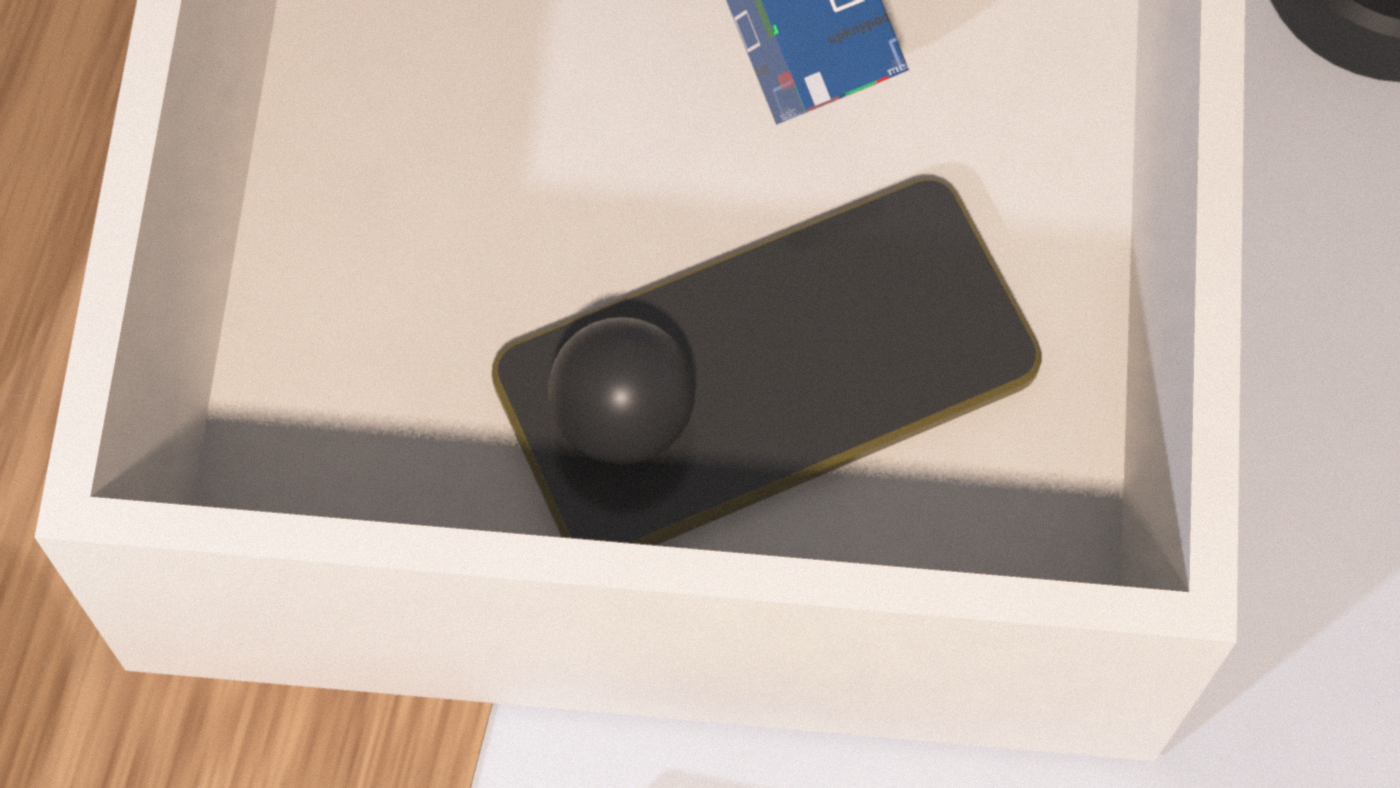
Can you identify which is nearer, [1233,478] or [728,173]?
[1233,478]

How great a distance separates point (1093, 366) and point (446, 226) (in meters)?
0.204

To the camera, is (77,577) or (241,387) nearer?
(77,577)

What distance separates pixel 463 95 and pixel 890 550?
201 millimetres

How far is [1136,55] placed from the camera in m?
0.855

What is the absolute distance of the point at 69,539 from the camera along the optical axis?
66.7 centimetres

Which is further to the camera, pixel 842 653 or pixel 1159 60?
pixel 1159 60

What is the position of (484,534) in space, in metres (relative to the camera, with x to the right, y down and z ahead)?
(-0.054, 0.035, 0.669)

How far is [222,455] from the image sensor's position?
0.801m

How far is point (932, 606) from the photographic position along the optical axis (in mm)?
663

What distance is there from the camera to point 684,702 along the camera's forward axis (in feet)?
2.485

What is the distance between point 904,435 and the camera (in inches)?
31.45

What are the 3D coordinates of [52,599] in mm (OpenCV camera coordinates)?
(-191, 61, 786)

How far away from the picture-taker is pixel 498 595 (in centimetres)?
67.8

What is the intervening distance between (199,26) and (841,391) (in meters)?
0.216

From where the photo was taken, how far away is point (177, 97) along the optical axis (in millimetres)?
730

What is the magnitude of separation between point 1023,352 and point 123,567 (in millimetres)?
280
